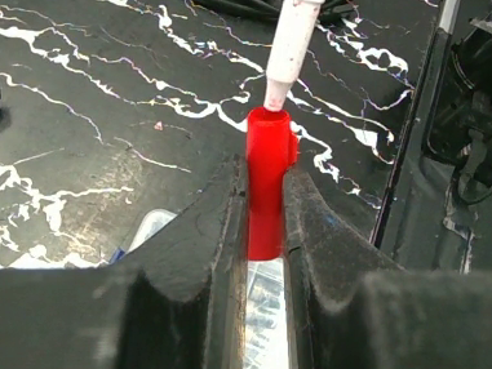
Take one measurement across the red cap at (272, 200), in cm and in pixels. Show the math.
Actual size: about 3.8 cm
Edges: (272, 111), (272, 258)
Apparent size = 258 - 111 = 147 px
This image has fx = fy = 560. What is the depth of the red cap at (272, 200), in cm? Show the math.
Depth = focal length * actual size / apparent size = 560 * 3.8 / 147 = 14.5 cm
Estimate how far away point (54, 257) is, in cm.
31.7
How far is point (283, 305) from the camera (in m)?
0.300
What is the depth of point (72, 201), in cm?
33.5
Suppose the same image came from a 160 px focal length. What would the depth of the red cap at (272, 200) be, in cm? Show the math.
Depth = focal length * actual size / apparent size = 160 * 3.8 / 147 = 4.1 cm
